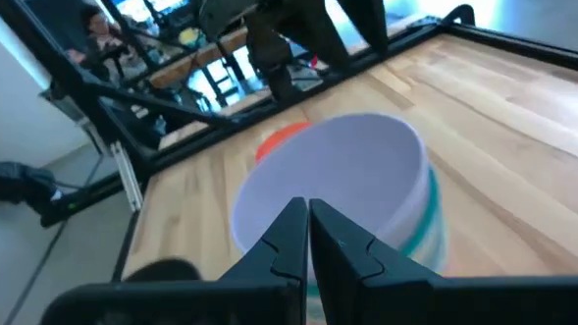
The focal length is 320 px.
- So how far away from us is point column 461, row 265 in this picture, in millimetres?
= 302
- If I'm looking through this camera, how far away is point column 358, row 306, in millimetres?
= 64
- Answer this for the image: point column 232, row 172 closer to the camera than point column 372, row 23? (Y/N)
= N
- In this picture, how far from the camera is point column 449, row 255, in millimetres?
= 312
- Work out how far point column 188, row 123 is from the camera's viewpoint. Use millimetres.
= 916
